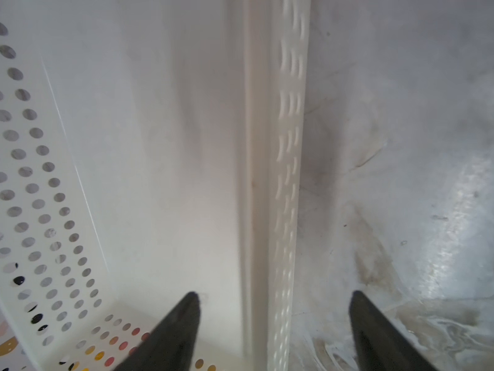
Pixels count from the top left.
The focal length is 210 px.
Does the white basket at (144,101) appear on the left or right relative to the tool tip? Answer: Confirmed: left.
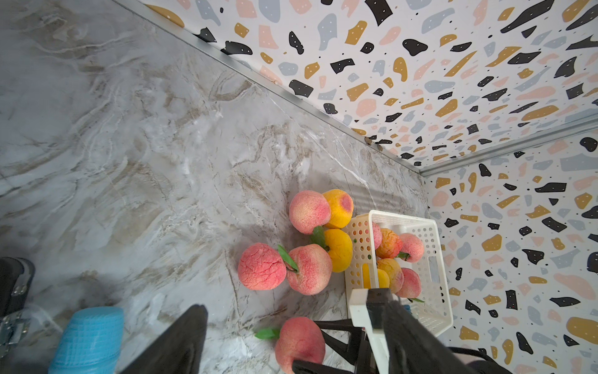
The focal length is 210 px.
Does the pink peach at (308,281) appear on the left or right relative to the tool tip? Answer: Confirmed: right.
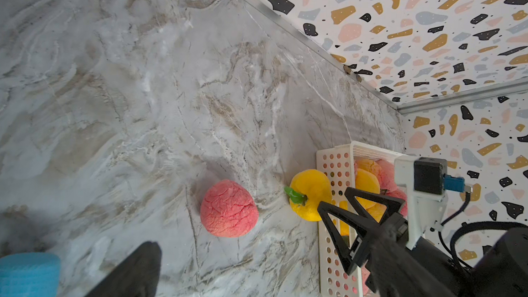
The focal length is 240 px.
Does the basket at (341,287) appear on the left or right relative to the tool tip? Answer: Confirmed: right.
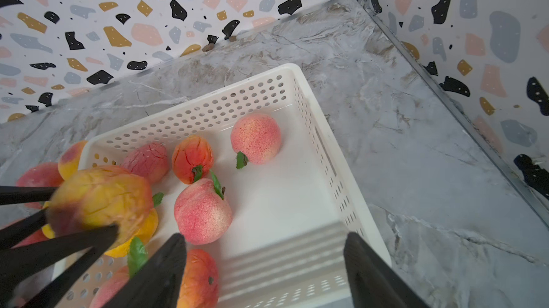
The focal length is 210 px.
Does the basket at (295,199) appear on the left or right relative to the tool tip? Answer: Confirmed: right.
